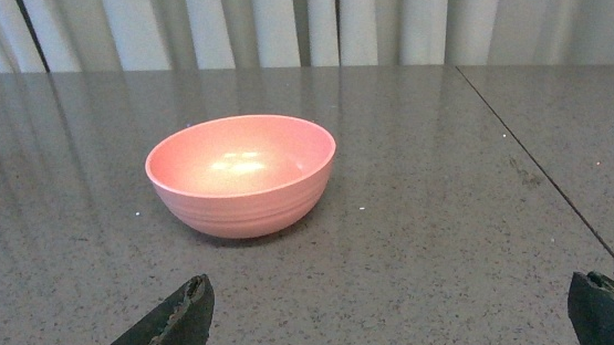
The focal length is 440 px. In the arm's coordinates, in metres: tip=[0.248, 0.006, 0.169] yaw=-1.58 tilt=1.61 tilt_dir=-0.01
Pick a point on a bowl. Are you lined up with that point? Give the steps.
Bowl: pixel (241, 174)
Where the gripper would land if lowered straight down: below the image
Gap right in the image ≈ -0.101 m
Gap up in the image ≈ 0.268 m
Image right, in the arm's axes = (cos(yaw), sin(yaw)) = (cos(-1.58), sin(-1.58)) = (-0.009, -1.000)
Image up, in the arm's axes = (-sin(yaw), cos(yaw)) = (1.000, -0.009)
Move = gap right × image right + gap up × image up = -0.101 × (-0.009, -1.000) + 0.268 × (1.000, -0.009) = (0.269, 0.099) m
Goal = tip + move = (0.248, 0.006) + (0.269, 0.099) = (0.517, 0.105) m
Length of the move = √(0.269² + 0.099²) = 0.287 m
Lined up (within 0.02 m)? 0.287 ≥ 0.02, so no
